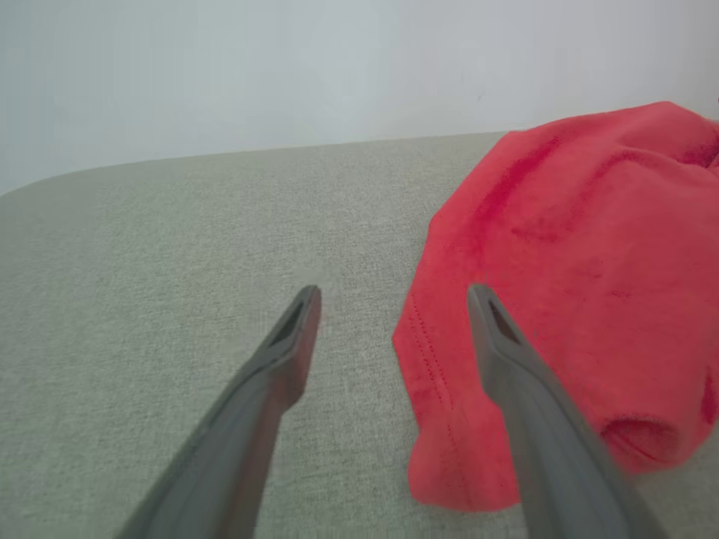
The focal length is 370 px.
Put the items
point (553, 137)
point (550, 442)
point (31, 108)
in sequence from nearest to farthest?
point (550, 442) < point (553, 137) < point (31, 108)

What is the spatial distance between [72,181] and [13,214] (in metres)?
0.06

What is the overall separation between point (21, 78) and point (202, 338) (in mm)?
528

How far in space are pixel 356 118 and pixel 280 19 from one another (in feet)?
0.50

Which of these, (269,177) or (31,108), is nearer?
(269,177)

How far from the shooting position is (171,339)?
0.643ft

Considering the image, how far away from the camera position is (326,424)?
0.16m

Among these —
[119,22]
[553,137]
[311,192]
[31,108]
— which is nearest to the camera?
[553,137]

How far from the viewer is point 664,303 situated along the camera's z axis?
6.00 inches

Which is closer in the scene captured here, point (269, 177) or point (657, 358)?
point (657, 358)

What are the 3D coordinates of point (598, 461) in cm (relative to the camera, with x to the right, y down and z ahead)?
(4.0, 3.2, 5.6)

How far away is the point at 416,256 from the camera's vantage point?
228mm

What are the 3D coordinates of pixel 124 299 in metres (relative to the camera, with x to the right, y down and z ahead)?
(-0.137, 0.018, 0.221)

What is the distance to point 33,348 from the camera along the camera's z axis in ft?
0.66

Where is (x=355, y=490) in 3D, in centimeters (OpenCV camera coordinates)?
(-0.2, 8.6, 13.8)

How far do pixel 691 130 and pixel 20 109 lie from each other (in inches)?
29.34

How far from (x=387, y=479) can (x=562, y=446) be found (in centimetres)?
9.8

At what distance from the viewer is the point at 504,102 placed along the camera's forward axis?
555 millimetres

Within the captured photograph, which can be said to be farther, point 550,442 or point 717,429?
point 717,429

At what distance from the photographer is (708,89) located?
565 millimetres

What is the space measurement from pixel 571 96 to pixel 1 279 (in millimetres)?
711

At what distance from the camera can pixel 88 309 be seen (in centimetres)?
21.8

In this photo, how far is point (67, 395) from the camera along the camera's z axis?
0.581 feet
